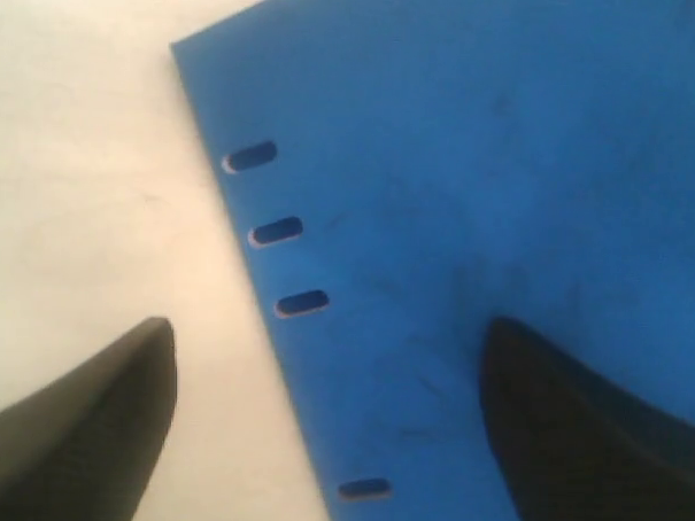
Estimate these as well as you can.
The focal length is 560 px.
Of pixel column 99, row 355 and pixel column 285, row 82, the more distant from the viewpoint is pixel column 285, row 82.
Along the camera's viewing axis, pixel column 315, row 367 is 5.8 in out.
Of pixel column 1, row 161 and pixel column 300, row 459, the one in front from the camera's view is pixel column 1, row 161.
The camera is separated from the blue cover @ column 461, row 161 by 5.1 in.
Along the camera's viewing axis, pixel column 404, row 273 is 5.4 in out.
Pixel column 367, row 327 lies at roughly 5.6 in from the camera.
